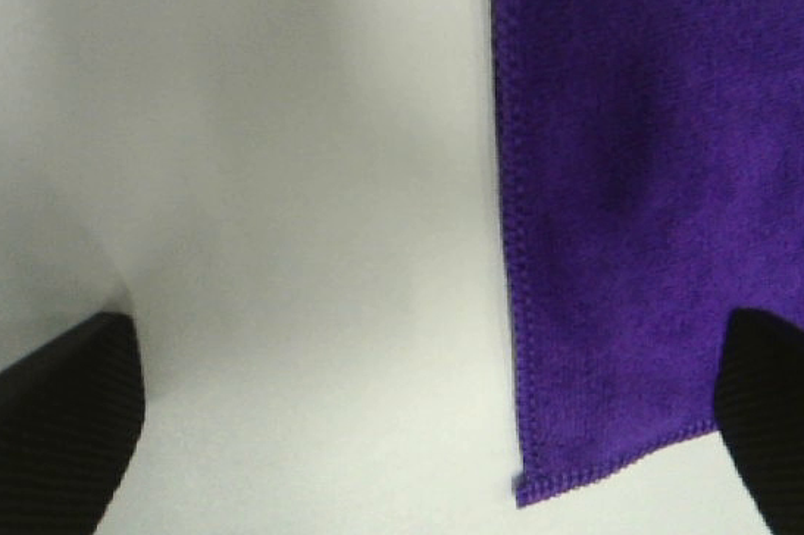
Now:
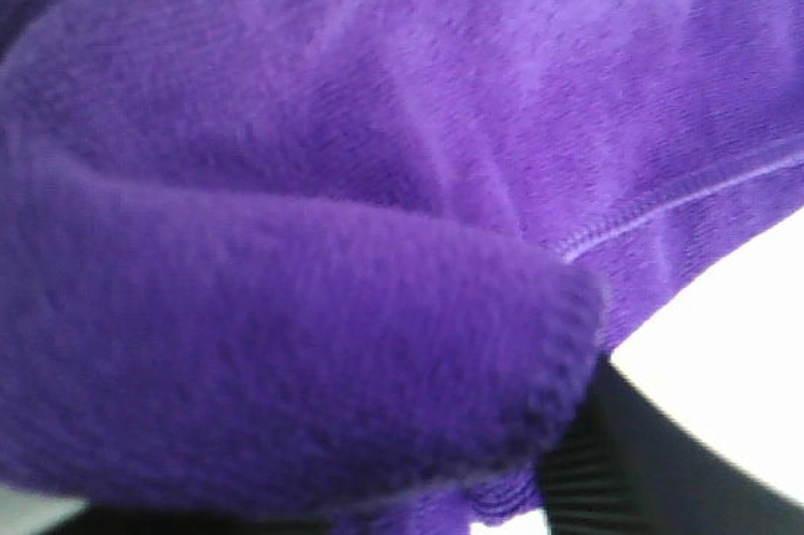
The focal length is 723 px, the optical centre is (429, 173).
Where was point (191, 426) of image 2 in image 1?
moved
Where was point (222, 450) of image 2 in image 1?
on the gripper
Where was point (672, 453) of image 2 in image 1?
on the gripper
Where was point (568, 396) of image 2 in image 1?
on the gripper
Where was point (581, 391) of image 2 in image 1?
on the gripper
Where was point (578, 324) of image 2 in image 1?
moved
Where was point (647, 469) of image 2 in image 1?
on the gripper
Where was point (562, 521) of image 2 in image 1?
on the gripper
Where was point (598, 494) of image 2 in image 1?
on the gripper
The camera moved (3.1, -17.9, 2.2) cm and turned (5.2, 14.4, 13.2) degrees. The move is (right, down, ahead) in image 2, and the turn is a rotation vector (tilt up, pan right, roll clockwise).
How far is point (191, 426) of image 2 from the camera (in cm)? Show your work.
Same point in image 1: it moved, so can't triangulate
Depth ≈ 6.8 cm
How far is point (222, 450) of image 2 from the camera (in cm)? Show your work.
Same point in image 1: it moves with the camera, so can't triangulate
Depth ≈ 6.8 cm
